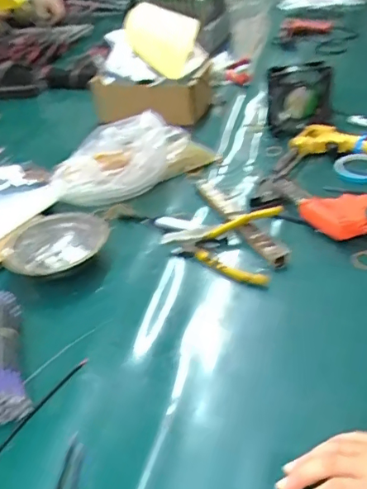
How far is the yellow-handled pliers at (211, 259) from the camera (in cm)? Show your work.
Opposite edges: (162, 239), (282, 207)
Physical size parallel to the image plane ≈ 16.9 cm
Apparent size = √((282 − 162)² + (239 − 207)²) = 124 px
Focal length ≈ 490 px
Distance = focal length × physical size / apparent size = 490 × 16.9 / 124 = 66.8 cm
